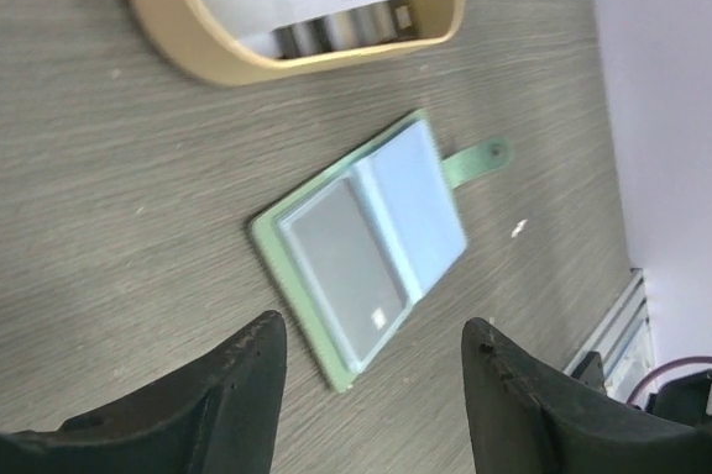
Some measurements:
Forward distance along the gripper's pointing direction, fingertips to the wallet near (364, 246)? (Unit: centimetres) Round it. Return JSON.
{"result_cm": 11}
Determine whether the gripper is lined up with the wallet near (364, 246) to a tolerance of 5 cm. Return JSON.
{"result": false}
